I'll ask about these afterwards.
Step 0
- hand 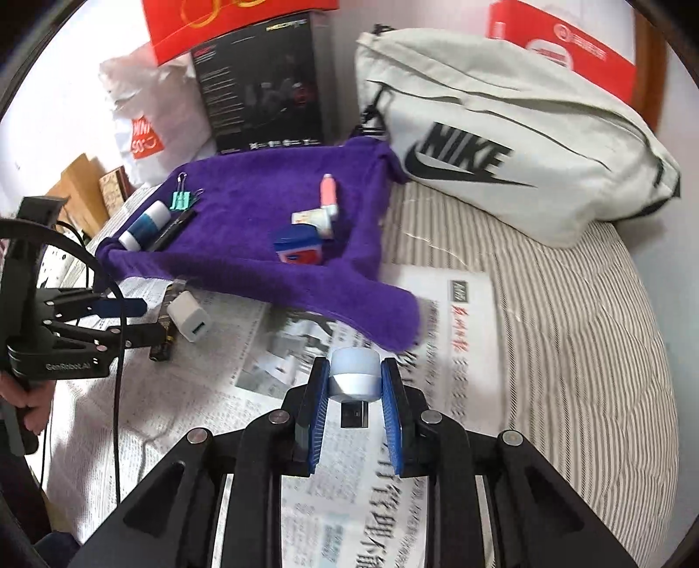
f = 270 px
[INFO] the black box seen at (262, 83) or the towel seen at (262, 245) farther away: the black box
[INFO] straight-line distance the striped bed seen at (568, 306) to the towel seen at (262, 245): 295 mm
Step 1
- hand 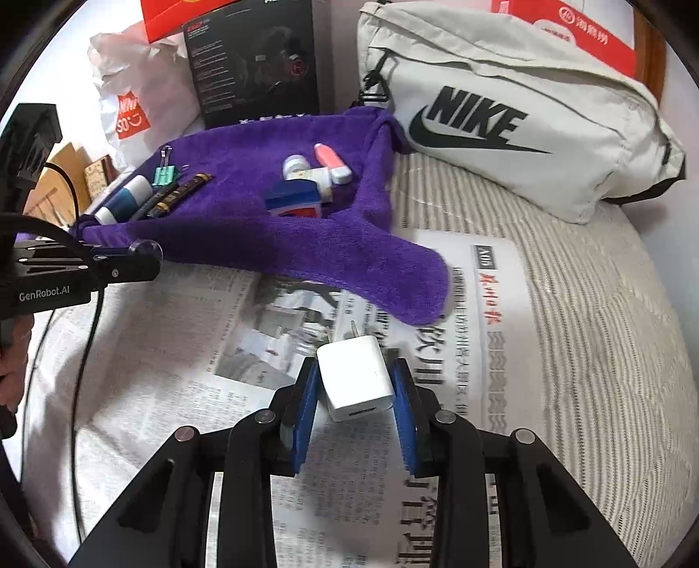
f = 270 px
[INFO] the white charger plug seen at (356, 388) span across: 27 mm
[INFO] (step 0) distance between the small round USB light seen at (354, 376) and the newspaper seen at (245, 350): 114 mm
